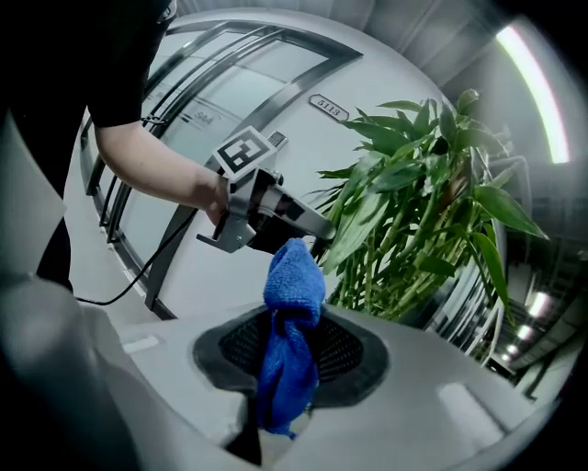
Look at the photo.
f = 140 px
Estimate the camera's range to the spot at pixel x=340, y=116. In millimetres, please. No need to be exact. Roughly 648 millimetres
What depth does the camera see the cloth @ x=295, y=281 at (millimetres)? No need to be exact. Roughly 80 millimetres
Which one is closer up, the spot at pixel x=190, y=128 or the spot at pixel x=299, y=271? The spot at pixel x=299, y=271
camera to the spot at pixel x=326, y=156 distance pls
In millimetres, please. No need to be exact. Roughly 666 millimetres
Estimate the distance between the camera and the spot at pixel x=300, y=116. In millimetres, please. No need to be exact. Roughly 651 millimetres
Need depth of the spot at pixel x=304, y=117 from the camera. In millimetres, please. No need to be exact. Roughly 651 millimetres
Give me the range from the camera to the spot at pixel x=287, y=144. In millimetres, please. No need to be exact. Roughly 663 millimetres
